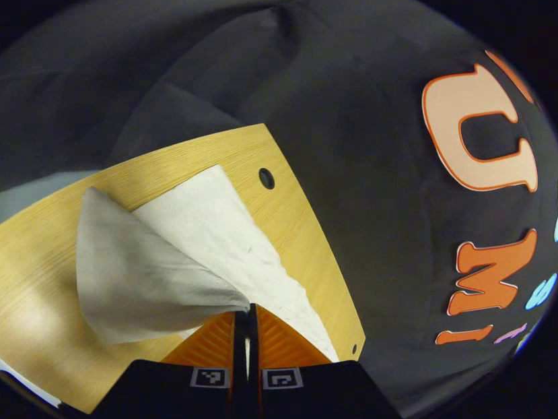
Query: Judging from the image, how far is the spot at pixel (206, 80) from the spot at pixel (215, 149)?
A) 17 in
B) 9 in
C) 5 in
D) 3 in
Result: B)
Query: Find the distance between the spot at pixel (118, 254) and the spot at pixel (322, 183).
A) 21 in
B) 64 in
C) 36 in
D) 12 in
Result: A)
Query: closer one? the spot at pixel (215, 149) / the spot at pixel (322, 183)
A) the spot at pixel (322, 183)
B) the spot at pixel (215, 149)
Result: B)
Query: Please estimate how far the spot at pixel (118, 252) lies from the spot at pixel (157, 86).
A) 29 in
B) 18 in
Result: B)
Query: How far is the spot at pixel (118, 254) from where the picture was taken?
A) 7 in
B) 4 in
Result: A)
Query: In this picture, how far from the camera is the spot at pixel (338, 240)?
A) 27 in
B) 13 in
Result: A)
